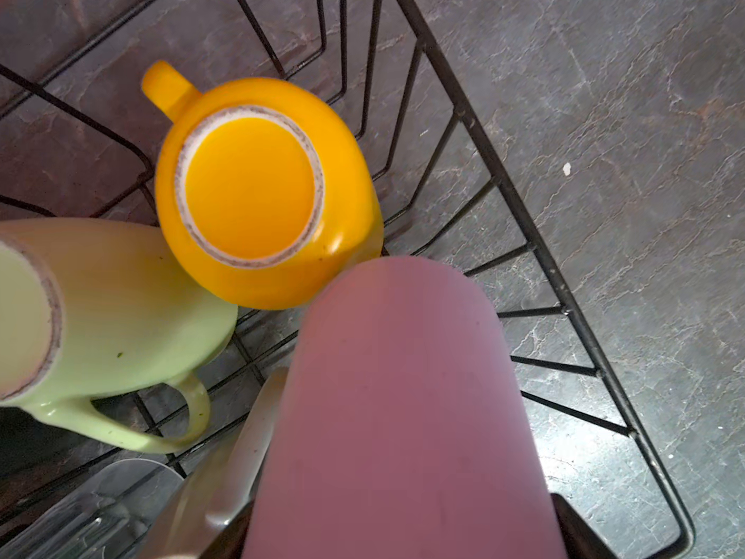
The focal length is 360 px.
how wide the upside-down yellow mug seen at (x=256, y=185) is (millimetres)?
around 76 mm
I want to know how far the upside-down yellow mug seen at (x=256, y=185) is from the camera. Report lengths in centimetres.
around 12.3 cm
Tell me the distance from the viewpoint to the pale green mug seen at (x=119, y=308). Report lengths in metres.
around 0.140 m
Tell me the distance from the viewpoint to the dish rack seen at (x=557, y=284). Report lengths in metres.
around 0.128 m
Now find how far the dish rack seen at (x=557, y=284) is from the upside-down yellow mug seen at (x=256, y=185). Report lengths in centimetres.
around 11.2 cm
